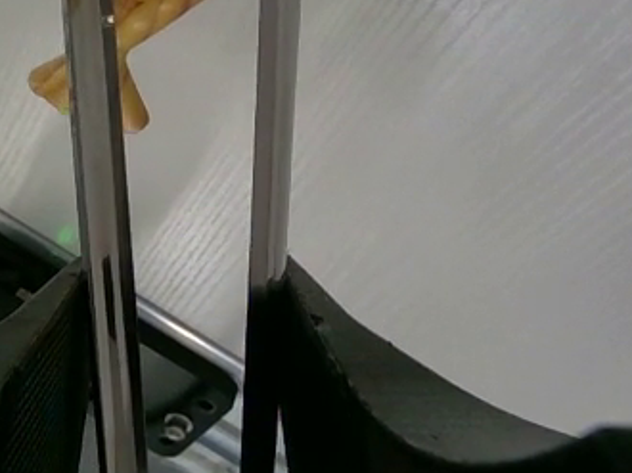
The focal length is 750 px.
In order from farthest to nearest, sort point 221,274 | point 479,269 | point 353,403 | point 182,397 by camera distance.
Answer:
point 182,397 → point 221,274 → point 479,269 → point 353,403

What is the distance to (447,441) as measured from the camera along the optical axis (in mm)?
69

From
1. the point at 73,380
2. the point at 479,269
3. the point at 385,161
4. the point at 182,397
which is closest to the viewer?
the point at 73,380

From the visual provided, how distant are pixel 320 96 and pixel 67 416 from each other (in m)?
0.146

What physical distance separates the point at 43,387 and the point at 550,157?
0.575 ft

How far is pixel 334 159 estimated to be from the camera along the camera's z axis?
0.241m

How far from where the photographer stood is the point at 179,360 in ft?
1.055

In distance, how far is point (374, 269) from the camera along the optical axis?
26.9cm

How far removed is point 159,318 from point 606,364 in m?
0.166

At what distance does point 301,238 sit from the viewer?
265 millimetres

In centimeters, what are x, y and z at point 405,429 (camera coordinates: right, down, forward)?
(0.8, 1.7, 7.2)

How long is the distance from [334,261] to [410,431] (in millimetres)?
198

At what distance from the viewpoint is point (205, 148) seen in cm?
24.8

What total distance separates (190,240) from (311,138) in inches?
2.68

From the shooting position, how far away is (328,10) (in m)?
0.208

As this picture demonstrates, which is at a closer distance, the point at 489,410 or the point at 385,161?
the point at 489,410

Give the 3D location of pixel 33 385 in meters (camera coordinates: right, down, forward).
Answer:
(-0.033, 0.018, 0.085)

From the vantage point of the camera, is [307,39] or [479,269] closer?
[307,39]

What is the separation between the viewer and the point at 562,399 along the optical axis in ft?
0.962

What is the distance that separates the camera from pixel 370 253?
0.867 ft

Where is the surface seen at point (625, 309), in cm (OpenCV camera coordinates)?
(9.7, 2.2, 25.9)

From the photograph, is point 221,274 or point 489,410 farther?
point 221,274

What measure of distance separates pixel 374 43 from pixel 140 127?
84 millimetres
